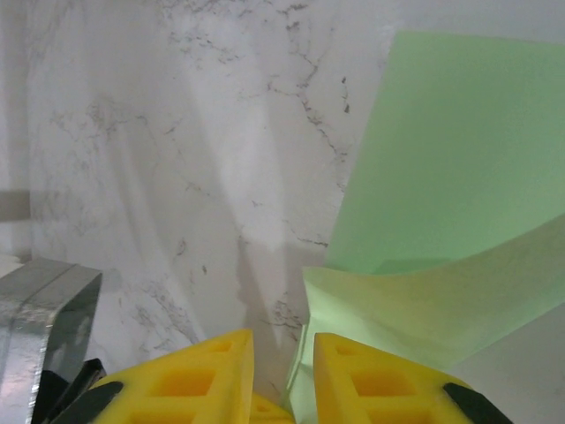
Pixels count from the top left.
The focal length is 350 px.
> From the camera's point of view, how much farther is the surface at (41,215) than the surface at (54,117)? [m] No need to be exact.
Compared with the surface at (54,117), the surface at (41,215) is farther from the lens by 0.07 m.
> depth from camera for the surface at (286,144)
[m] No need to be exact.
The surface at (286,144) is at a depth of 0.14 m.
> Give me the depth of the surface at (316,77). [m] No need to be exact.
Looking through the camera, the surface at (316,77) is about 0.13 m away.
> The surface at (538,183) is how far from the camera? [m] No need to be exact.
In this image, the depth of the surface at (538,183) is roughly 0.08 m.
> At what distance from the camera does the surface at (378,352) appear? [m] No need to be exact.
The surface at (378,352) appears at a camera distance of 0.08 m.
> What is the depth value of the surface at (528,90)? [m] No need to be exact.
The estimated depth of the surface at (528,90) from the camera is 0.08 m.
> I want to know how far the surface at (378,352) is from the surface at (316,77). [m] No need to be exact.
Going straight from the surface at (378,352) to the surface at (316,77) covers 0.10 m.
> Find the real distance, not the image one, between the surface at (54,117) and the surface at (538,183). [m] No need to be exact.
distance from the surface at (54,117) to the surface at (538,183) is roughly 0.48 m
